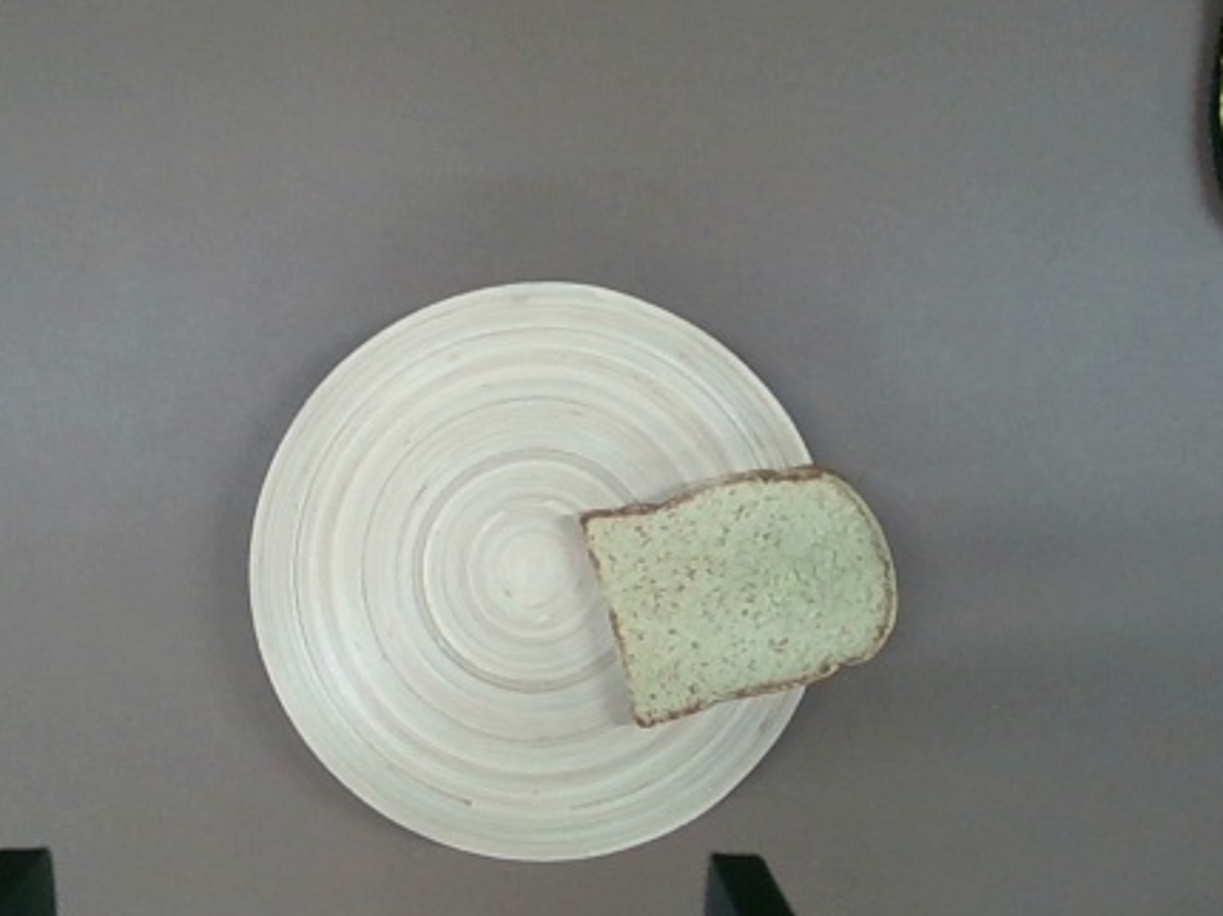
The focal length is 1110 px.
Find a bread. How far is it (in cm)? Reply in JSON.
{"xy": [746, 587], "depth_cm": 55.9}
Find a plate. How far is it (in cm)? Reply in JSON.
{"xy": [430, 624], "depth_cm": 60.3}
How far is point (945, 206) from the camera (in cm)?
60.1
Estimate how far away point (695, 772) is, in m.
0.584
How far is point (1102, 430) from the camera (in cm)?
60.4
